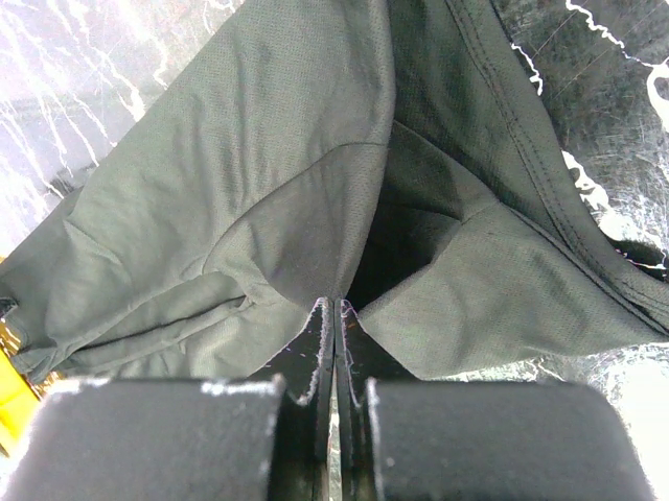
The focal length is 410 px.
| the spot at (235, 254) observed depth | 0.262 m |
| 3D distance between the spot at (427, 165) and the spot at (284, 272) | 0.110 m |
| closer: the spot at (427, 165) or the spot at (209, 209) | the spot at (427, 165) |
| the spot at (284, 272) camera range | 0.254 m |
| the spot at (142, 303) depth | 0.351 m |
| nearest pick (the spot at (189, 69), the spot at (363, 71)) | the spot at (363, 71) |
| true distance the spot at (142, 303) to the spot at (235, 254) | 0.143 m |
